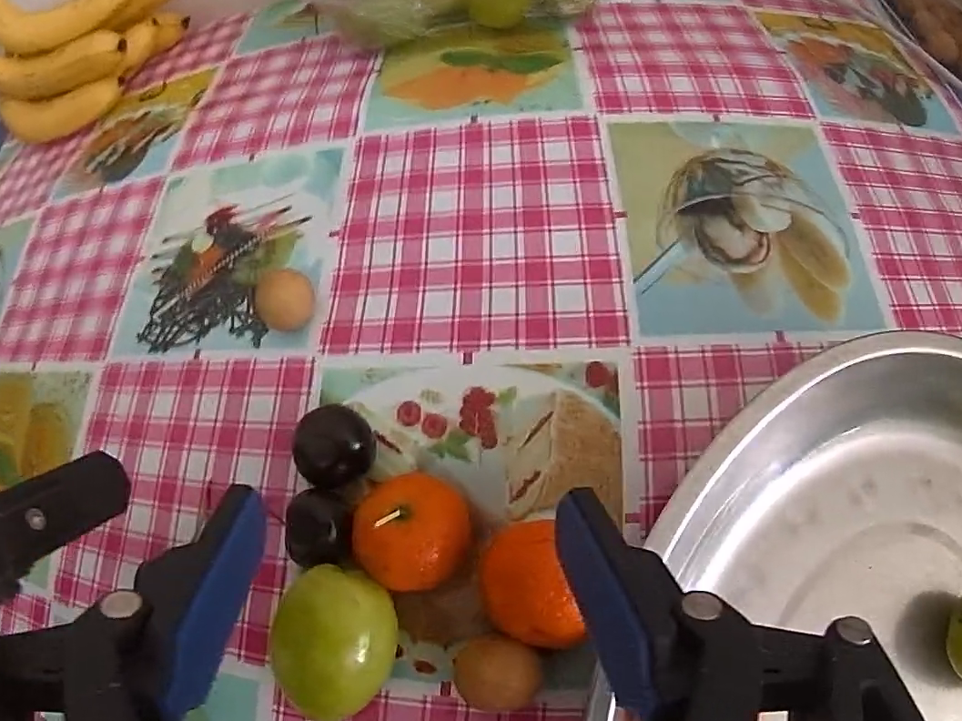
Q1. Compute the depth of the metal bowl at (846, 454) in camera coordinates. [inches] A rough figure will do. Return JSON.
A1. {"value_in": 6}

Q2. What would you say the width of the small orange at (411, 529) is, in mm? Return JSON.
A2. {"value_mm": 36}

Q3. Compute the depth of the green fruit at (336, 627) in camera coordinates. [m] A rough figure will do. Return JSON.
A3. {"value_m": 0.15}

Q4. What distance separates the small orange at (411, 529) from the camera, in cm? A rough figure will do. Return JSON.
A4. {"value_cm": 16}

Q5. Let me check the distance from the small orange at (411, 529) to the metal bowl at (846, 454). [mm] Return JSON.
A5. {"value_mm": 157}

